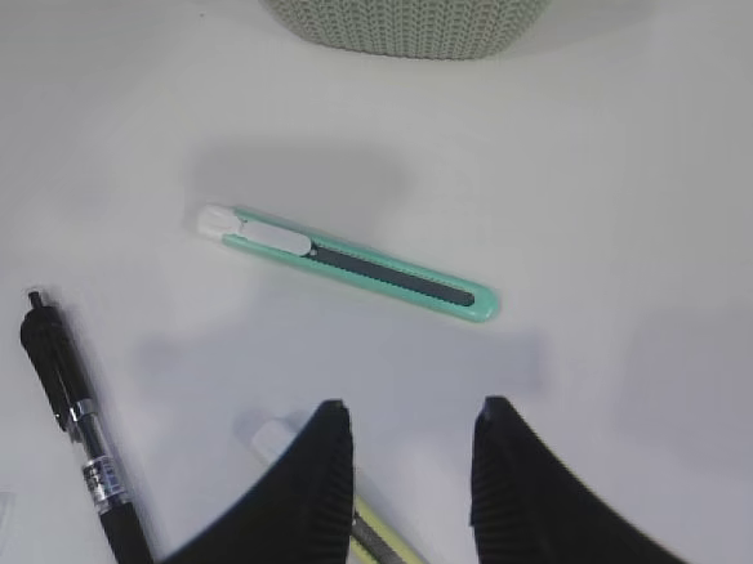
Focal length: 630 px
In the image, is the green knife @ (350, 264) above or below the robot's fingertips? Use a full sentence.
In the image, the green knife @ (350, 264) is above the robot's fingertips.

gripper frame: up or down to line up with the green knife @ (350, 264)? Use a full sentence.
For pointing at the green knife @ (350, 264), the required vertical shift in gripper coordinates is down.

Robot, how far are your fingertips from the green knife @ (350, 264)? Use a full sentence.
From the fingertips, the distance to the green knife @ (350, 264) comes to 147 millimetres.

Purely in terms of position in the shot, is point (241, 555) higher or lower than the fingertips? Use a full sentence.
In the shot, point (241, 555) appears lower than the fingertips.

